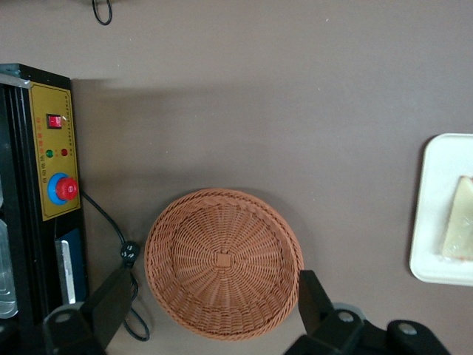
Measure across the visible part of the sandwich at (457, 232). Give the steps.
Physical span ≈ 13.1 cm
Edges: (457, 186), (457, 259)
Apparent span = 259 - 186 = 73 px
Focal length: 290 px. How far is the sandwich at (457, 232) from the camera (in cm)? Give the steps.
Distance from the camera = focal length * physical span / apparent span = 290 * 13.1 / 73 = 52.0 cm
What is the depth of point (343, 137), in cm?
50.5
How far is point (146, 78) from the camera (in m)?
0.535
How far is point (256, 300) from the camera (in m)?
0.554
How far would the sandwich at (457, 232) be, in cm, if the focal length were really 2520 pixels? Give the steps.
Distance from the camera = focal length * physical span / apparent span = 2520 * 13.1 / 73 = 452.2 cm
